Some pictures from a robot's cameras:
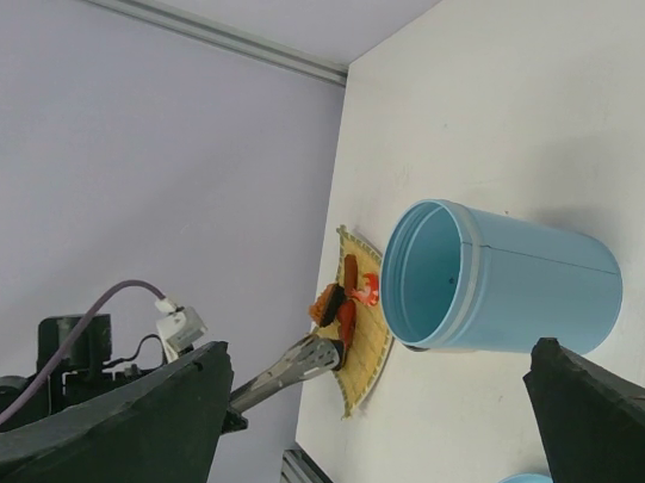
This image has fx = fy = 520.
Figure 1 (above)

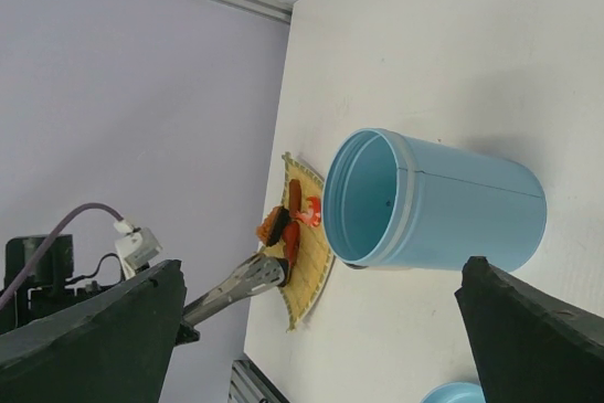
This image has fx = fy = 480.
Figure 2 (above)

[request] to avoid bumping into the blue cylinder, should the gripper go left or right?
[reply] left
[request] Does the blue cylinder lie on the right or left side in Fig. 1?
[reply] right
